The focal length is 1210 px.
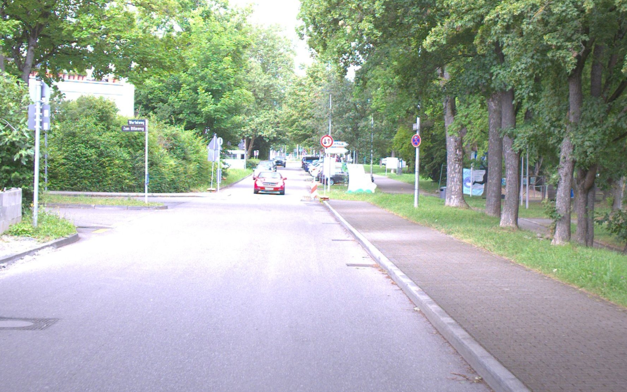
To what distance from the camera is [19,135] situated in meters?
24.6

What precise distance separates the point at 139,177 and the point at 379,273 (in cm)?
3829

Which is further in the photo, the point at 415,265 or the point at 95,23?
the point at 95,23

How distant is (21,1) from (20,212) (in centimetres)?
2018

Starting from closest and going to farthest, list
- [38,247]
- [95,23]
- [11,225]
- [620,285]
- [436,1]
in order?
[620,285] < [38,247] < [11,225] < [436,1] < [95,23]

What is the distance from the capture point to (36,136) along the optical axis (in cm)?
2512

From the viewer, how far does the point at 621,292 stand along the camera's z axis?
1341 cm

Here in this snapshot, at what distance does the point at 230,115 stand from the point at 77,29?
38.4m

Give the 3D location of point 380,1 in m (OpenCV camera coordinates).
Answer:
(1.39, -3.99, 25.10)

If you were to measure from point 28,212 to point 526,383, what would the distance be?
16.7 m

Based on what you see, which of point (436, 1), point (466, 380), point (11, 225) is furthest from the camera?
point (436, 1)

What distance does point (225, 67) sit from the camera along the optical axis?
77868mm

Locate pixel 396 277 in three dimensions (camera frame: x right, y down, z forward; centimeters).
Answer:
(119, 115, 1735)

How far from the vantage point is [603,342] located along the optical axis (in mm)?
10138

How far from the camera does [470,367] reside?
958 centimetres

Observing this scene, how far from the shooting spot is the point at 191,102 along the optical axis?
77.7m

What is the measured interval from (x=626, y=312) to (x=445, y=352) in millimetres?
2693

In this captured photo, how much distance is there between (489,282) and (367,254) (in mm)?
6579

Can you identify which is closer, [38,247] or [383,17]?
[38,247]

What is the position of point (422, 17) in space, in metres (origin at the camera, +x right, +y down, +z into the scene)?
(2.31, -3.75, 25.63)

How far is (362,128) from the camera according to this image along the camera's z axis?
236 ft

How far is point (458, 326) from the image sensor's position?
437 inches

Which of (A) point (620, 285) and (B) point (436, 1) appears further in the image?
(B) point (436, 1)
